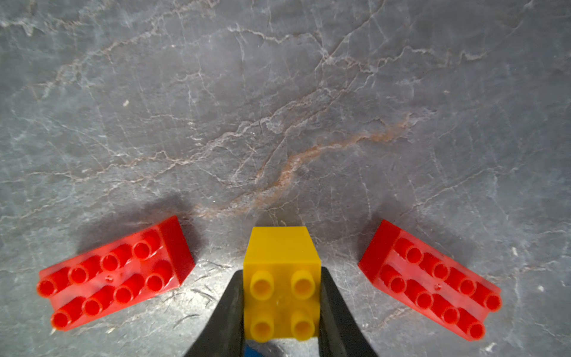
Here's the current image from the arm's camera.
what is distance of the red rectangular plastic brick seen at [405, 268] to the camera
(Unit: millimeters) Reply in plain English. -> Looking through the camera, the red rectangular plastic brick seen at [405, 268] is about 105 mm away.
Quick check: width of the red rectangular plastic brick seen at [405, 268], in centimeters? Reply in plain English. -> Width-wise, the red rectangular plastic brick seen at [405, 268] comes in at 3.1 cm.
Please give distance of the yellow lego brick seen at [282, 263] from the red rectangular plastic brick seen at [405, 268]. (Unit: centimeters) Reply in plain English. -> As the crow flies, the yellow lego brick seen at [282, 263] to the red rectangular plastic brick seen at [405, 268] is 7.0 cm.
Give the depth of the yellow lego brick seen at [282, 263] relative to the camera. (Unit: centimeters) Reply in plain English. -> In camera coordinates, the yellow lego brick seen at [282, 263] has a depth of 8.1 cm.
